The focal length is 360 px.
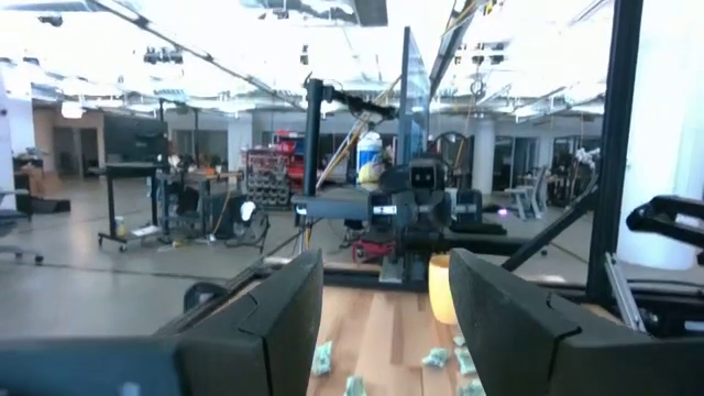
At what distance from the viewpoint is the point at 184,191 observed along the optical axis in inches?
140.14

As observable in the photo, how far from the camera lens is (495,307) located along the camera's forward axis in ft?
0.26

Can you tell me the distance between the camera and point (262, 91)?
169.24 inches

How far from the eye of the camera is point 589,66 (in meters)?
3.70

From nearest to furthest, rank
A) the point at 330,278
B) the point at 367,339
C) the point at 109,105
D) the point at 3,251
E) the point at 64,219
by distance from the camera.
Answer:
the point at 367,339 → the point at 330,278 → the point at 3,251 → the point at 64,219 → the point at 109,105

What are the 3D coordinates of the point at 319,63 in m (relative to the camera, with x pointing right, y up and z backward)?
(-0.401, 1.555, -3.995)

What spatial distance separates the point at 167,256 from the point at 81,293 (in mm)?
727

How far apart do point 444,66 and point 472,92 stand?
1.636ft

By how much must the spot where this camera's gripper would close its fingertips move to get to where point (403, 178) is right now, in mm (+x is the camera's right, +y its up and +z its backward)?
(71, 58, -498)

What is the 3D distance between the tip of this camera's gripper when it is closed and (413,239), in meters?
0.63

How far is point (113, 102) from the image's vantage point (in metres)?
4.19

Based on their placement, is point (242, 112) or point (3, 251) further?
point (242, 112)

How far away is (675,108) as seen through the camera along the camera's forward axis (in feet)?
7.35

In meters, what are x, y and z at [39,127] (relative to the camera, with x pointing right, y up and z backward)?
(-3.579, 0.844, -3.988)

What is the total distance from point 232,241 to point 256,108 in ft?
5.77

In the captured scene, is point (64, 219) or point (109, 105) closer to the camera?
point (64, 219)

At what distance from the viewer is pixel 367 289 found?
592mm

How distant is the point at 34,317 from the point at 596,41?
16.302ft

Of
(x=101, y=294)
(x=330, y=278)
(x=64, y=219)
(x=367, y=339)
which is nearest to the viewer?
(x=367, y=339)

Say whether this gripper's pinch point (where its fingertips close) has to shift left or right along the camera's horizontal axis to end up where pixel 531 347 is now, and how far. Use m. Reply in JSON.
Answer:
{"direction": "right", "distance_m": 0.022}

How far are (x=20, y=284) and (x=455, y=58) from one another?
4.20 metres

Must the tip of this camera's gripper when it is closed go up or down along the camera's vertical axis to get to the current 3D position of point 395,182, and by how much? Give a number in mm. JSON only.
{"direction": "up", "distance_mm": 53}

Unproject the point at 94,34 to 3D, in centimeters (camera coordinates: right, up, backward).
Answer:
(-273.2, 174.7, -368.5)

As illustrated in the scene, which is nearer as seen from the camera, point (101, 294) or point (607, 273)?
point (607, 273)

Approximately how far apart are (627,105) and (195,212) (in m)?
3.71

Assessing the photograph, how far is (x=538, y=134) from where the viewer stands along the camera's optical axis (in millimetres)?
3905

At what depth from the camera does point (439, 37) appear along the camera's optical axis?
3360 mm
